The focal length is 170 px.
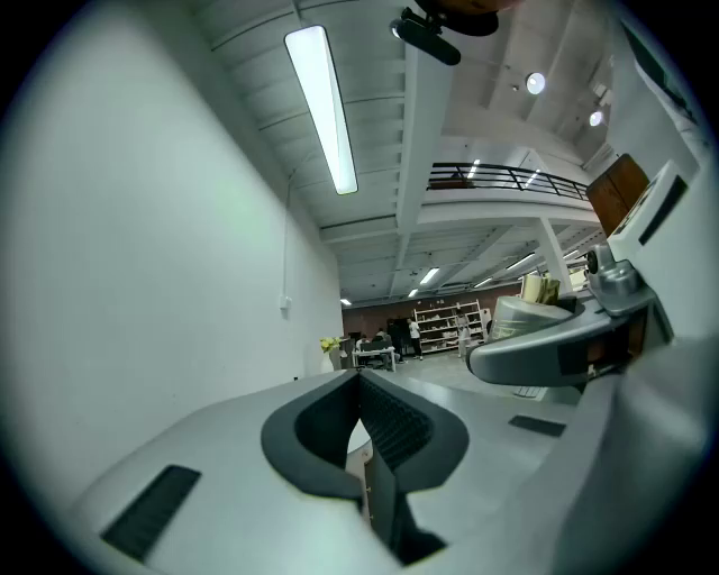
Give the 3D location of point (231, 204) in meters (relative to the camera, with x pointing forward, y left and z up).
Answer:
(0.720, 0.661, 0.447)

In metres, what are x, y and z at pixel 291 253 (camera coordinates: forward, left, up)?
(1.362, 0.557, 0.308)

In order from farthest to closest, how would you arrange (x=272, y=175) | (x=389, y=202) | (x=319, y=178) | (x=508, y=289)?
(x=508, y=289) > (x=389, y=202) > (x=319, y=178) > (x=272, y=175)

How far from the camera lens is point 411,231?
2.36 m

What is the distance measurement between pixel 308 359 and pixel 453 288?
159.59 inches

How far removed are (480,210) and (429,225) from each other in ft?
2.76

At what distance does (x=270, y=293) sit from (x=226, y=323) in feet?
1.29

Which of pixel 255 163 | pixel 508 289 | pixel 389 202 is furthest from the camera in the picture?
pixel 508 289

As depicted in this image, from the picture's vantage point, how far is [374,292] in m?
4.00

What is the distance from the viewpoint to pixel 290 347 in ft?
3.75

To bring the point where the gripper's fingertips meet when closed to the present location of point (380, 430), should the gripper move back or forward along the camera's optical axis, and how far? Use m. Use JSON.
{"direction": "back", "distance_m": 0.030}

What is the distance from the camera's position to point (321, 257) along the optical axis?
2142mm

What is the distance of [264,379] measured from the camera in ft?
2.67

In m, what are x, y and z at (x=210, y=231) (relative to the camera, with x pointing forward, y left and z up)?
(0.591, 0.648, 0.256)

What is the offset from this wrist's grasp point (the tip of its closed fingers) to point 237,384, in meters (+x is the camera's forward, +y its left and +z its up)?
(0.514, 0.558, -0.384)

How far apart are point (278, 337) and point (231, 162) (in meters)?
1.09

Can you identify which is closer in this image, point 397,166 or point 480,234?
point 397,166

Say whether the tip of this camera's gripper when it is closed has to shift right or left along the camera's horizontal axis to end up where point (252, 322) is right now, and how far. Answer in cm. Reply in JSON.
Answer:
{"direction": "left", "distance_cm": 57.1}

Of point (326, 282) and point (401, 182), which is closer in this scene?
point (401, 182)

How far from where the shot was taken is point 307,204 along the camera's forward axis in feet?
6.06

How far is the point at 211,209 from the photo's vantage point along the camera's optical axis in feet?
1.93

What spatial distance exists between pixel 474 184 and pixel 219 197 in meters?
3.00

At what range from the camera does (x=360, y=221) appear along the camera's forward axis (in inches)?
91.30

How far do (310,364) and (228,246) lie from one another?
1.12 m

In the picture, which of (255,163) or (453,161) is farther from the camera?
(453,161)

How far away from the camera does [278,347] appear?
1.00m

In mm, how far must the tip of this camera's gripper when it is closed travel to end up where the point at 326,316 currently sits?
1912
